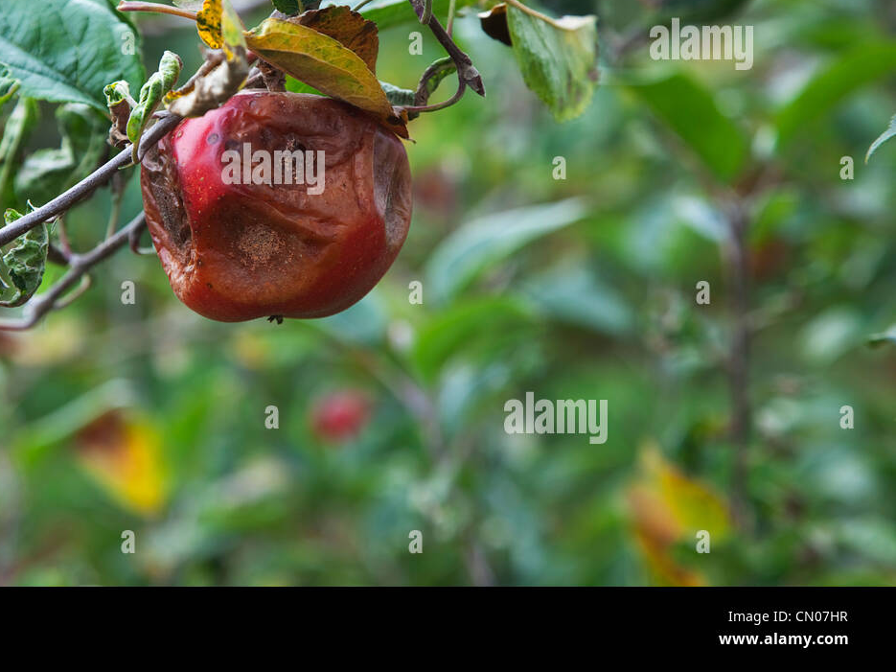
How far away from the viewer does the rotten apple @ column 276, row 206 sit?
0.346 m
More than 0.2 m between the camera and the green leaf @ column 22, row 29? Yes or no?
yes
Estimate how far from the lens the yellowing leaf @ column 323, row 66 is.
0.335 m
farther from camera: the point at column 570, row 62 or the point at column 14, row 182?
the point at column 14, row 182
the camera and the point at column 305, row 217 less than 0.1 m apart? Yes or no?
no
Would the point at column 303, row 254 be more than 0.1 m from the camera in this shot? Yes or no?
yes
